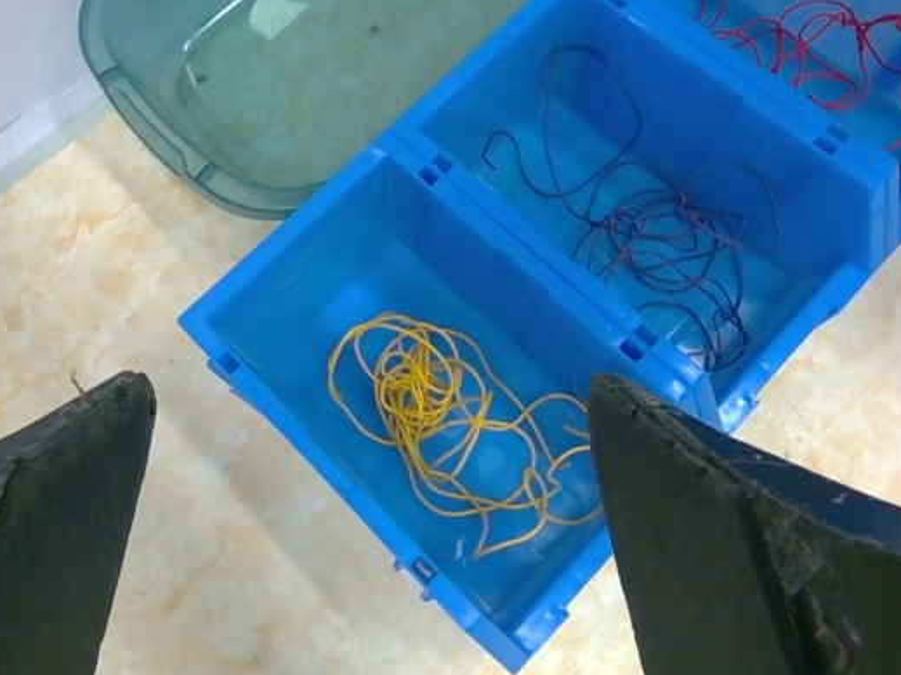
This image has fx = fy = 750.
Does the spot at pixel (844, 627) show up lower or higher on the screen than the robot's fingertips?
lower
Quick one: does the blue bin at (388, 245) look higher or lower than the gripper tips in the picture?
higher
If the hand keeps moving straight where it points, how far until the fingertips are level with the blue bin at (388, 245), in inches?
roughly 10.2in
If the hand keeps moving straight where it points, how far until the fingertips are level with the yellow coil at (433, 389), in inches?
roughly 5.8in
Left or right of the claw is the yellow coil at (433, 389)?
right
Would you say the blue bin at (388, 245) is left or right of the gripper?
right
